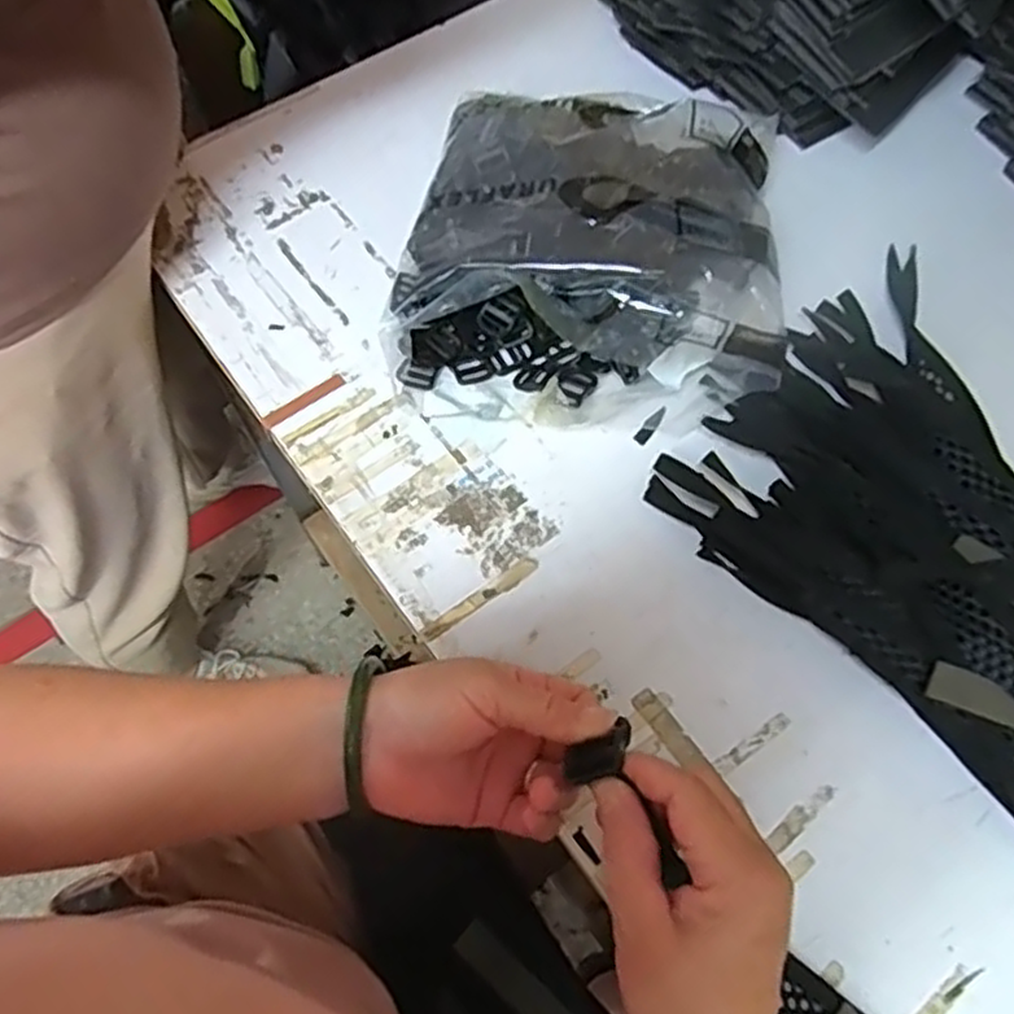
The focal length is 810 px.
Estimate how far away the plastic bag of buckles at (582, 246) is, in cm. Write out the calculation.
Endpoints: (383, 315), (784, 313)
Actual size: about 29.0 cm
Size in pixels = sqrt((784 - 383)^2 + (315 - 313)^2) = 401 px
Depth = focal length * actual size / size in pixels = 810 * 29.0 / 401 = 58.6 cm
